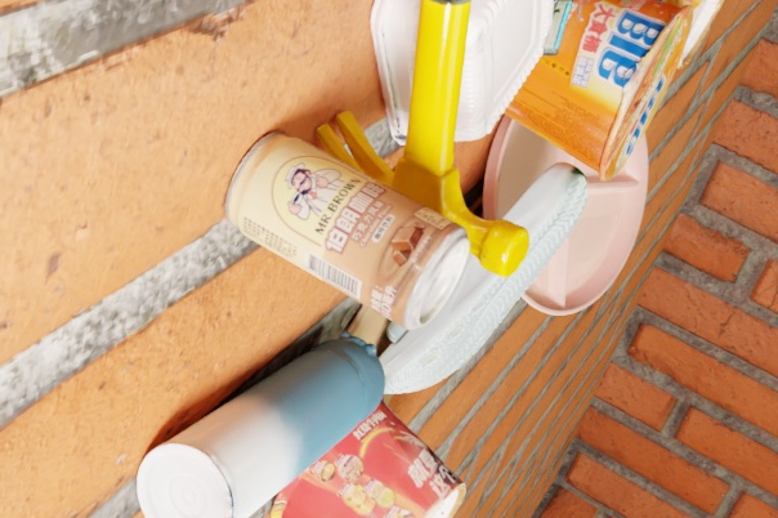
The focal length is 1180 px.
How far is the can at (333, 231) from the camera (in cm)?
59.9
